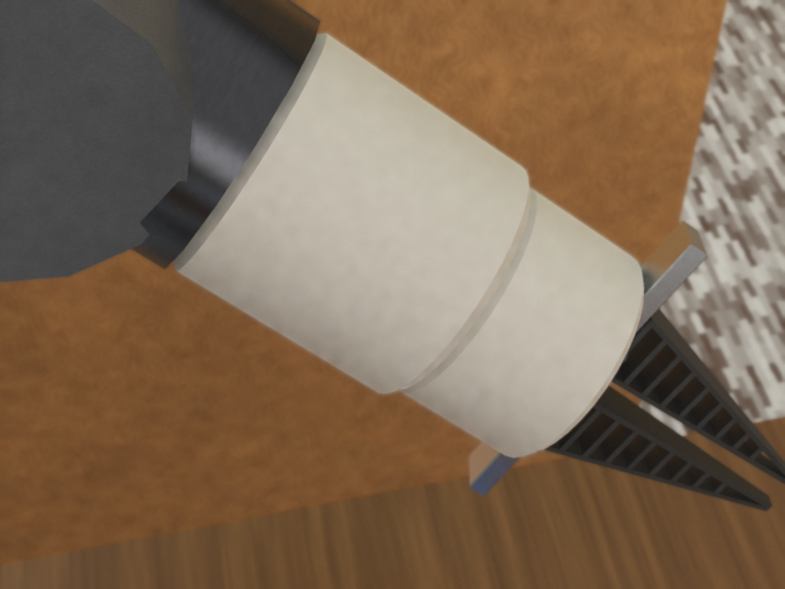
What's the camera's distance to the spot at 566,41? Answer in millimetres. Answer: 761 mm
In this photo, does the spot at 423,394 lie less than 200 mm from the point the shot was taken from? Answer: No
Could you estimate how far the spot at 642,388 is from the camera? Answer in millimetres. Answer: 351 mm
